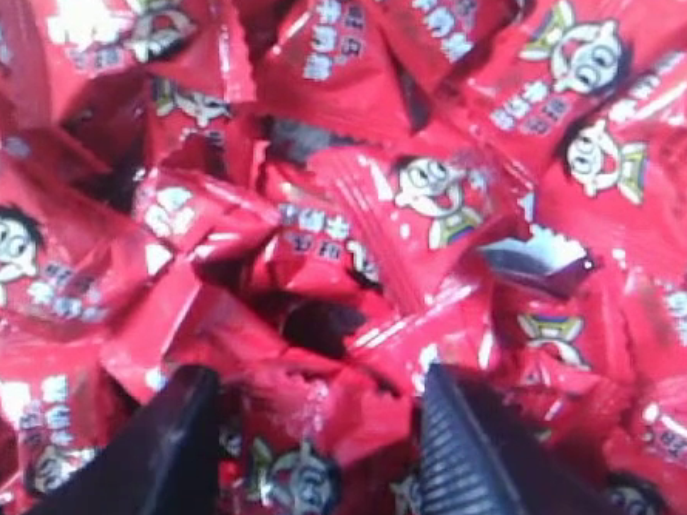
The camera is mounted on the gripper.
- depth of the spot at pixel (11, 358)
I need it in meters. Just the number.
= 0.140
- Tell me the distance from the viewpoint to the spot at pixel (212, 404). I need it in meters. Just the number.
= 0.108
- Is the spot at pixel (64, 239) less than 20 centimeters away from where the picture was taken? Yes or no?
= Yes.
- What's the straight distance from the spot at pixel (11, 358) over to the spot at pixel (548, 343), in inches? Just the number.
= 3.8
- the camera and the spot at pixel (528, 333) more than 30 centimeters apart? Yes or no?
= No.
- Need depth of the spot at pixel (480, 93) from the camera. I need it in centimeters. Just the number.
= 12.8
